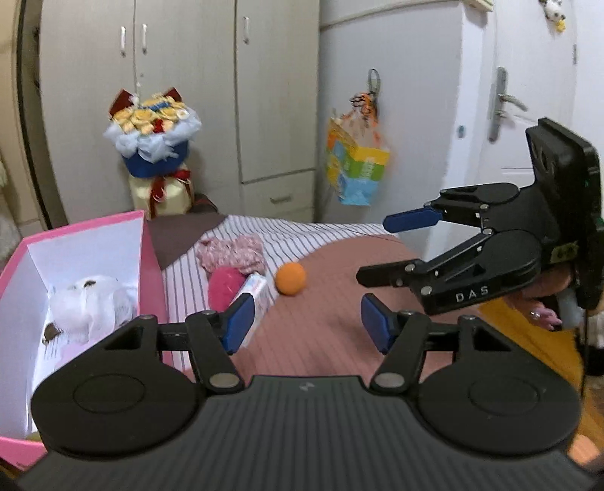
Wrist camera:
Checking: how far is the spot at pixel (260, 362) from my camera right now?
27 cm
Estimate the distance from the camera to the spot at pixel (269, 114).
100 cm
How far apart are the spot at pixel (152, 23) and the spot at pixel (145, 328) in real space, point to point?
98 cm
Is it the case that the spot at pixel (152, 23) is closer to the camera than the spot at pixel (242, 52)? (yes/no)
Yes
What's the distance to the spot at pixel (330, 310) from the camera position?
34 cm
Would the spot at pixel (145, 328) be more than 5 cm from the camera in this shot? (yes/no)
Yes
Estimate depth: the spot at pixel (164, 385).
5 cm
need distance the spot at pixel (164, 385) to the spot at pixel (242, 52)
104 cm
